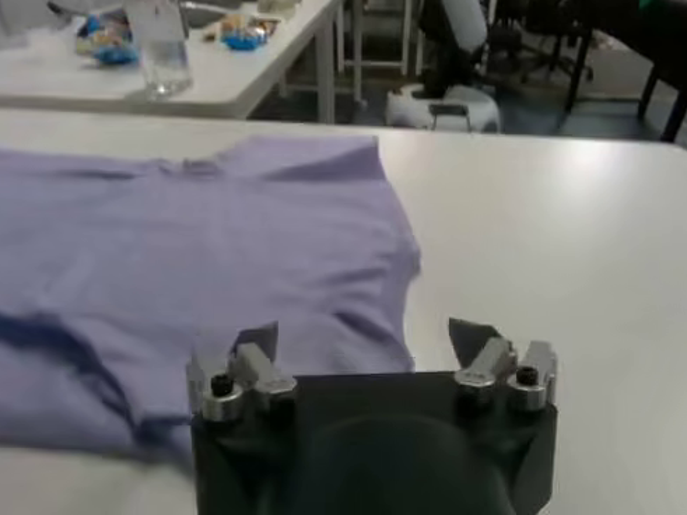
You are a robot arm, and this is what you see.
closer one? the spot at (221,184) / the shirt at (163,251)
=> shirt at (163,251)
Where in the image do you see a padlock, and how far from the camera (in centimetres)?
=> No padlock in this image
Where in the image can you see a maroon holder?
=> Not in this picture
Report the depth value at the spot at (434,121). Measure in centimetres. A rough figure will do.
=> 208
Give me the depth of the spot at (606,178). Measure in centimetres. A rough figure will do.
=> 48
